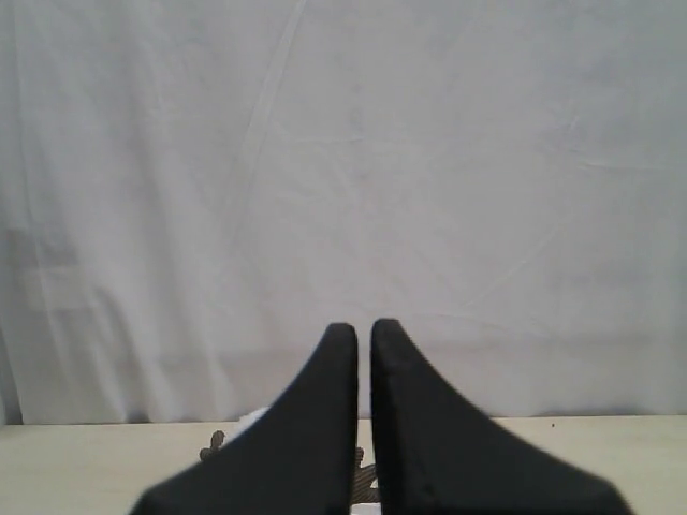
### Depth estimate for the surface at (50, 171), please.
about 83.8 centimetres

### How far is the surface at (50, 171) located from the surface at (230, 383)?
about 44.4 centimetres

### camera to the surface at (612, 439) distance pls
about 73.2 centimetres

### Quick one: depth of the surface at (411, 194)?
about 76.1 centimetres

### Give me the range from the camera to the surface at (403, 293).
about 80.0 centimetres

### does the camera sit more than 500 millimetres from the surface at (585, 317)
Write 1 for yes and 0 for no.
1

